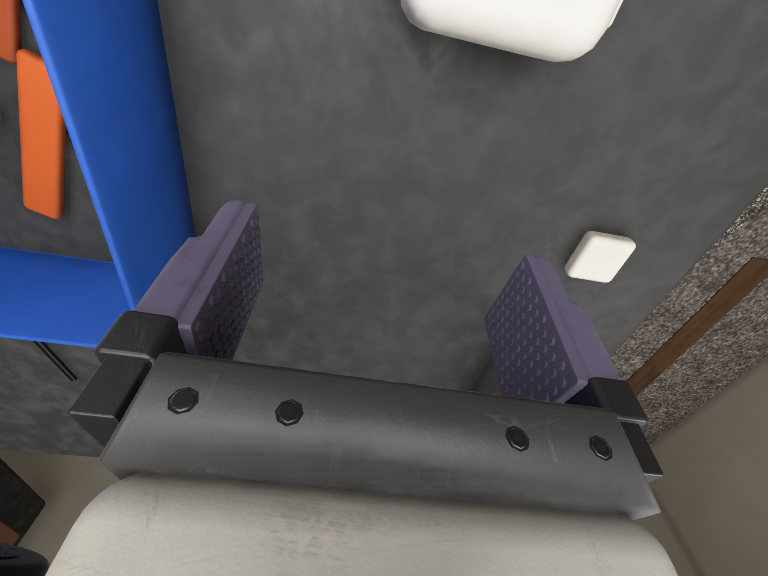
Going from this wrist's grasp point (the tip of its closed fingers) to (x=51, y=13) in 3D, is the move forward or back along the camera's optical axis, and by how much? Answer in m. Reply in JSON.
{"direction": "forward", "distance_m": 0.115}

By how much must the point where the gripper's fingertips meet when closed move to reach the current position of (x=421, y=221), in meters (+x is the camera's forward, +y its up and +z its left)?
(0.393, 0.095, -0.057)

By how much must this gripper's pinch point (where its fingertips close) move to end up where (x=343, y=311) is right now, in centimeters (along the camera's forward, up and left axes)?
(50.5, -5.1, 7.7)

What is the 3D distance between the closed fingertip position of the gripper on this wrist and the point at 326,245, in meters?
0.43

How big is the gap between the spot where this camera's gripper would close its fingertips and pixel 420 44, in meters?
0.38

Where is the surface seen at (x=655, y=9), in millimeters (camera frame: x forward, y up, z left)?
(371, 305, -297)

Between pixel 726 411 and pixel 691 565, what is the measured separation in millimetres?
984

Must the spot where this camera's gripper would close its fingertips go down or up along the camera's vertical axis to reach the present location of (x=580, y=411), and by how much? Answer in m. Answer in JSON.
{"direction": "down", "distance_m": 0.034}

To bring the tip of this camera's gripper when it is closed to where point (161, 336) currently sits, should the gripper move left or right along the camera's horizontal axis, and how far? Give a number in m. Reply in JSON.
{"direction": "left", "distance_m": 0.048}

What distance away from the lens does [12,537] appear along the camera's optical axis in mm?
1474

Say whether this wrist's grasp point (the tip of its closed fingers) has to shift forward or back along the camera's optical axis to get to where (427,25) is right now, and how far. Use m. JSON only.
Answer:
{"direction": "forward", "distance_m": 0.161}

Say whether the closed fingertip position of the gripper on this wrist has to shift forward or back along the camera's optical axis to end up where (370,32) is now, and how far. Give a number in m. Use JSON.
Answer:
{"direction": "forward", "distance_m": 0.249}

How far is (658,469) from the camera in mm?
75

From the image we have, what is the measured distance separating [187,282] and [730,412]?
117.31 inches

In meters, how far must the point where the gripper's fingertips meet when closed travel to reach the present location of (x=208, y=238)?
0.06

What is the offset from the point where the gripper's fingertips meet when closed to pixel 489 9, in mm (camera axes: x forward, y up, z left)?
(139, 214, -83)

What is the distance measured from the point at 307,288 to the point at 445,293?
0.25 meters

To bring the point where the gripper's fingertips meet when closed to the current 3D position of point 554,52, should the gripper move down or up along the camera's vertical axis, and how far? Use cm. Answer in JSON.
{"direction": "up", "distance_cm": 19.9}

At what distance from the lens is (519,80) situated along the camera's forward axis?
410 mm

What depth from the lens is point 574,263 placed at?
21.58 inches
